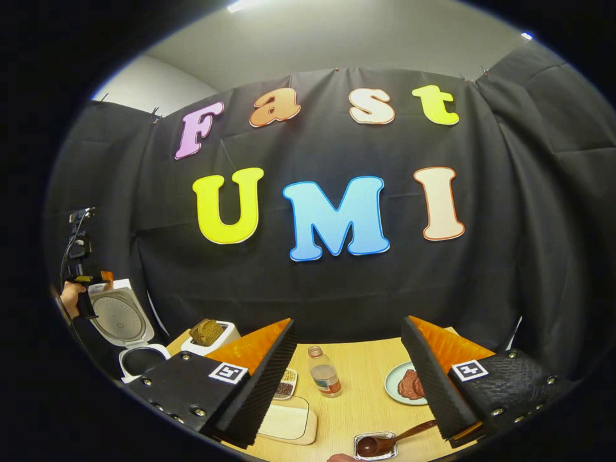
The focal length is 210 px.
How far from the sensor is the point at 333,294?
72.8 cm

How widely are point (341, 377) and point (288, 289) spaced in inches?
16.11

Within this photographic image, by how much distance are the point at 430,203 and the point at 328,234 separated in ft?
1.307

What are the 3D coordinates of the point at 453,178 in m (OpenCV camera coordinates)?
(0.548, -0.241, 0.631)

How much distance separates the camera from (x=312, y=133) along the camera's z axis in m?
0.729

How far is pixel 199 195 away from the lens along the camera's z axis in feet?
2.645

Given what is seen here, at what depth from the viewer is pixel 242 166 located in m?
0.777

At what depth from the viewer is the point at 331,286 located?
2.390ft

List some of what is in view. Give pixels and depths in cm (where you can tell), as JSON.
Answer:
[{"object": "small bottle", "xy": [324, 373], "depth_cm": 36.3}, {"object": "rice cooker", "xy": [142, 359]}, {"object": "dark wooden spoon", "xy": [386, 444]}, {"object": "wooden table", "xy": [359, 398]}, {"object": "pale board", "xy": [285, 420]}]

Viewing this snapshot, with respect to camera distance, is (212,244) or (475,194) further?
(212,244)

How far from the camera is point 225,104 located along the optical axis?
2.597 ft

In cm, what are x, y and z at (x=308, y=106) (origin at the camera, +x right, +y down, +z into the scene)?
(-2.6, -59.1, 73.0)

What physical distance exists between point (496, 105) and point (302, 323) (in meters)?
1.458

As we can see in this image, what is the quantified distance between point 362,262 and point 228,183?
24.96 inches

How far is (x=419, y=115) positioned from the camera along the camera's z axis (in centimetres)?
65.1

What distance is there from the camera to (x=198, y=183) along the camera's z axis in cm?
80.7

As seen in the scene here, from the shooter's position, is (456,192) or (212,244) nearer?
(456,192)
